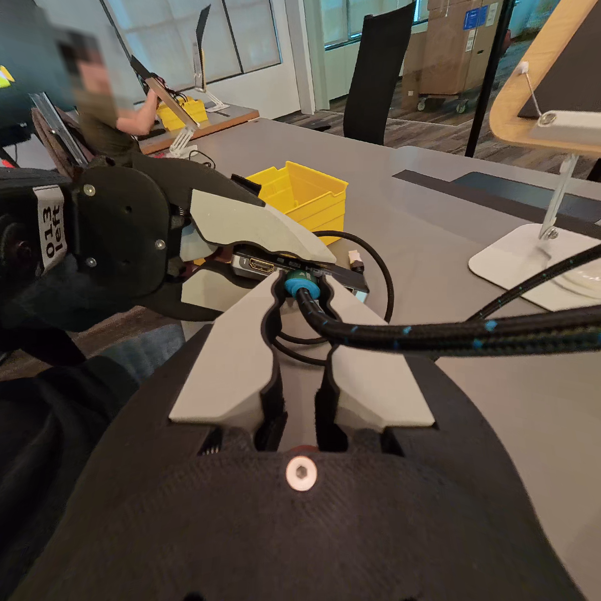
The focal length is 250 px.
**Question:** What distance separates the point at (588, 30) from the grey table at (538, 432)?
**Answer:** Around 38 centimeters, point to point.

**Question:** Seen from the camera, which is farther off, the point at (588, 30) or the point at (289, 56)?
**Answer:** The point at (289, 56) is further away.

**Question:** How far into the scene is the grey table at (538, 432), counting from the camera?
**Answer:** Somewhere near 22 centimeters.

